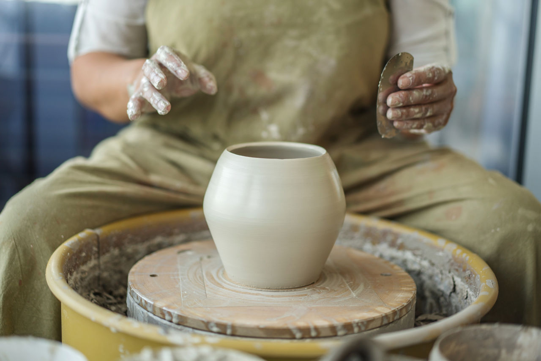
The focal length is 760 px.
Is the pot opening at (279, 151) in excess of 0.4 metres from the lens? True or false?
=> true
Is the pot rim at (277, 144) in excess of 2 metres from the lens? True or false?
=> false
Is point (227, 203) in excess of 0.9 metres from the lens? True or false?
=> false
